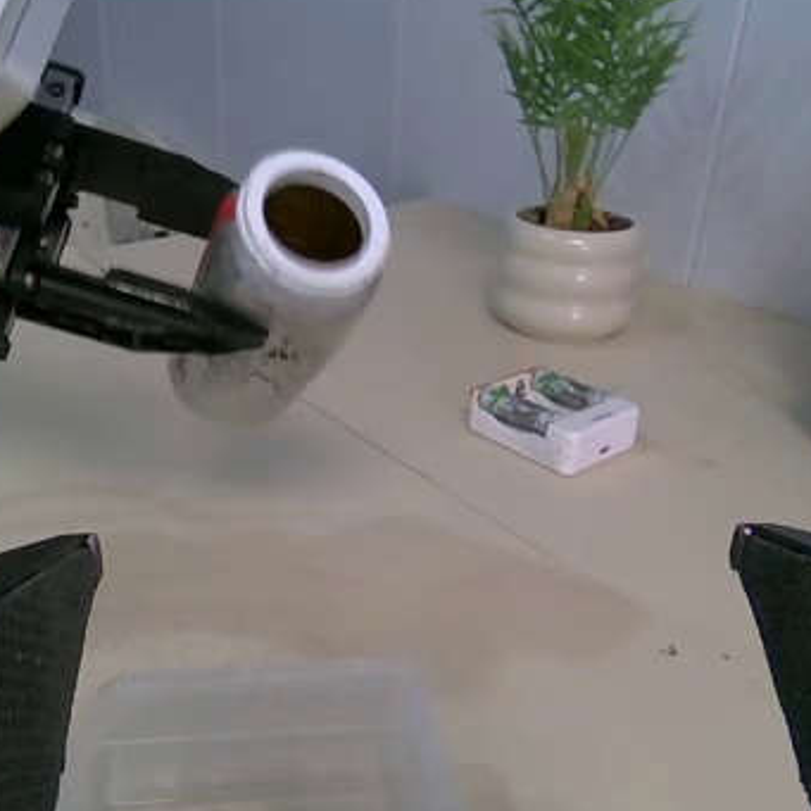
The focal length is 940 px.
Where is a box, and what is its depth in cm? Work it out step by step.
Position in the image: (545, 415)
Opposite edges: (476, 391), (627, 449)
Span in pixels = sqrt((627 - 476)**2 + (449 - 391)**2) = 162 px
Actual span ~ 8.6 cm
Distance = focal length * actual span / span in pixels = 940 * 8.6 / 162 = 49.9 cm
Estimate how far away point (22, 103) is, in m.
0.237
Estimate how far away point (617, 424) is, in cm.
49.4
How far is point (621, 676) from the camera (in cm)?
34.7
